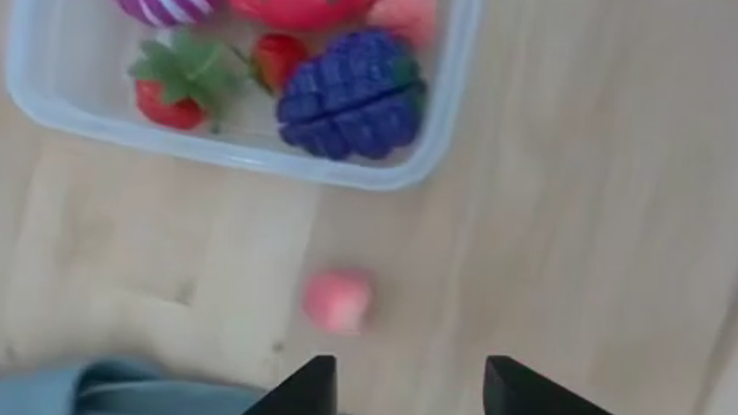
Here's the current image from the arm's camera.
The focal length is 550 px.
(1) Which side of the frame should the arm head for if it wants to avoid the tub seen at (46, 80): left or right?
Solution: right
(2) Which of the pink fruit seen at (339, 298) or the purple fruit seen at (347, 94) would a wiper moving downward from the image's top border reach sooner?
Solution: the purple fruit
